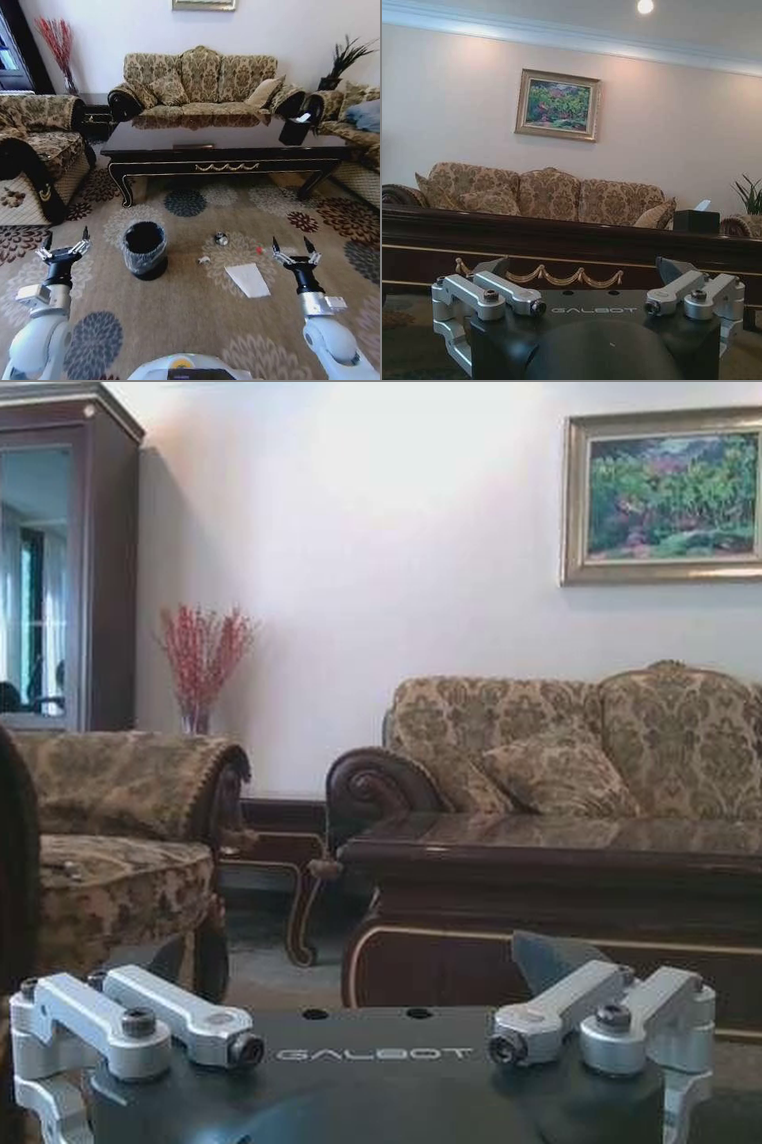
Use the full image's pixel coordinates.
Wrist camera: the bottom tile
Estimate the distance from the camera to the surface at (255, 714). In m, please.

2.92

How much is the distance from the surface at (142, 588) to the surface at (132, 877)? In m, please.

2.27

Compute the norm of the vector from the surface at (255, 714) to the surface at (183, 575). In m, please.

0.68

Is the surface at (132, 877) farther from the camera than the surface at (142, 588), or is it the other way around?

surface at (142, 588)

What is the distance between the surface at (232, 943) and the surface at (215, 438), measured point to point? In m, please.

2.10

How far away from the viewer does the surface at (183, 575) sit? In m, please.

2.97

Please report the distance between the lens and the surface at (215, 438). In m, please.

2.98

